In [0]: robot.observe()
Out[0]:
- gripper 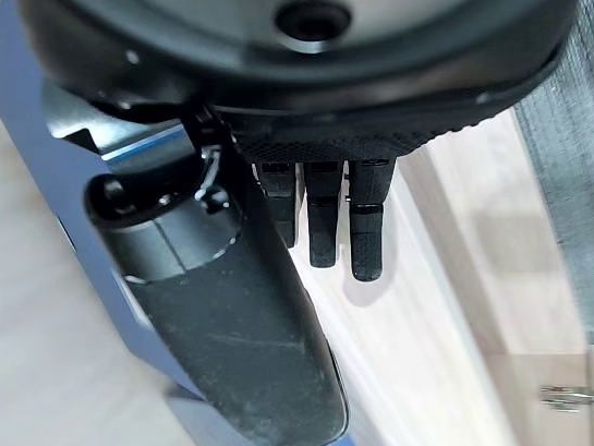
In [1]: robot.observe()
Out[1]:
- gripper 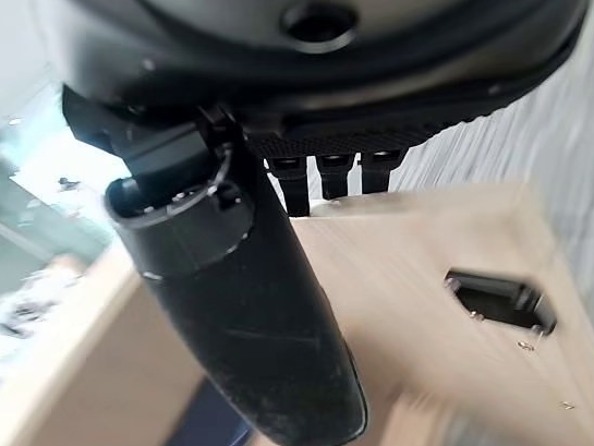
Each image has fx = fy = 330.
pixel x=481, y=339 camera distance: 5.7 inches
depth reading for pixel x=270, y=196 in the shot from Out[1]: 2.7 inches
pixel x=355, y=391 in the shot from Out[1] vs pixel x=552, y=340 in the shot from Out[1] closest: Pixel x=355, y=391 in the shot from Out[1]
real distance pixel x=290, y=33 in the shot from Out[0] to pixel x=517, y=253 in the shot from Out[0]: 22.2 inches
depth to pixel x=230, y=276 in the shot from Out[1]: 2.4 inches
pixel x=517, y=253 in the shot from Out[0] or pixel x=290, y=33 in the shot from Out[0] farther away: Pixel x=517, y=253 in the shot from Out[0]
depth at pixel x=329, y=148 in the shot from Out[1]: 2.6 inches
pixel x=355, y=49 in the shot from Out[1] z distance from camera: 1.8 inches
